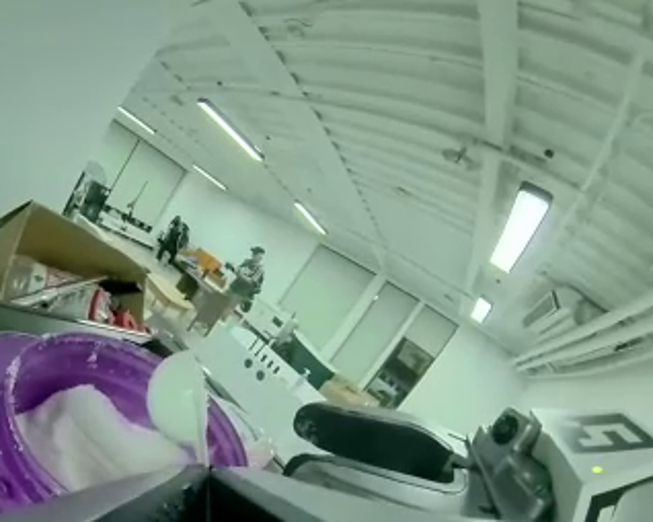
the spot at (259, 444) depth (from camera) (centimetres): 43
d(the spot at (212, 155), the spot at (222, 451)) (centimetres): 545
the spot at (85, 294) camera distance (centimetres): 77
distance from camera to the spot at (233, 101) (centimetres): 343
line length the spot at (85, 294) to the spot at (378, 105) (centimetres): 236
